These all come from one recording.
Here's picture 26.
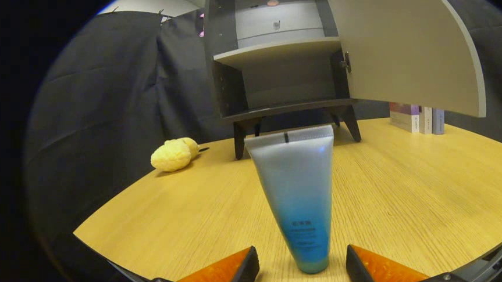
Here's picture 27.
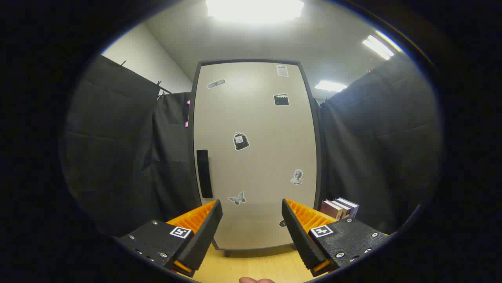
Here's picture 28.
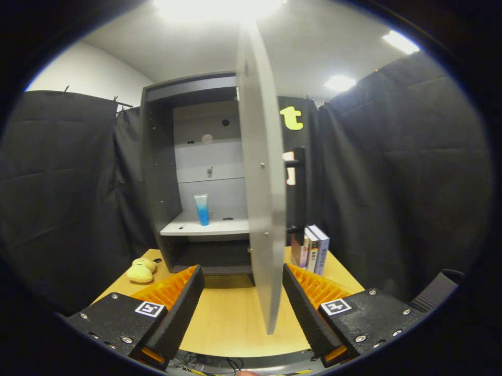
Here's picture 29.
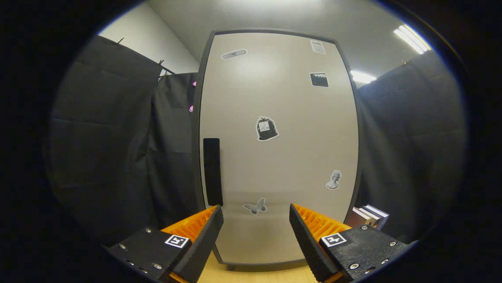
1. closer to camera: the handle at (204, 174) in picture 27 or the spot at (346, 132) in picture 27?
The handle at (204, 174) in picture 27 is nearer.
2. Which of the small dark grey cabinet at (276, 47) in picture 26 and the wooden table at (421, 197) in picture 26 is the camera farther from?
It would be the small dark grey cabinet.
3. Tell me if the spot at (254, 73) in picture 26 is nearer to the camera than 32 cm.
No
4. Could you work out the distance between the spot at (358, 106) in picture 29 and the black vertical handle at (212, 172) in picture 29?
36.4 cm or so.
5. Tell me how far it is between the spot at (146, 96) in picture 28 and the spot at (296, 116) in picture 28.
Around 119.4 cm.
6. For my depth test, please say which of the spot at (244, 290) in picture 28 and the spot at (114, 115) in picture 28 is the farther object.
It would be the spot at (114, 115) in picture 28.
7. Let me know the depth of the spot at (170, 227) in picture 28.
57.0 cm.
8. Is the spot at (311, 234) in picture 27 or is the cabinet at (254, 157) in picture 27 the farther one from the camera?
My answer is the cabinet at (254, 157) in picture 27.
